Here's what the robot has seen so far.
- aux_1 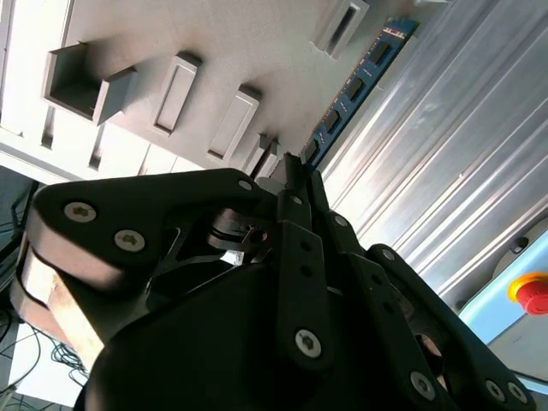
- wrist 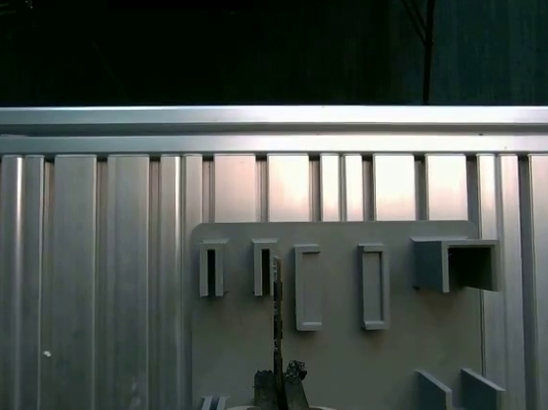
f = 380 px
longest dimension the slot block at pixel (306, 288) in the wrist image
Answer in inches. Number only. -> 2
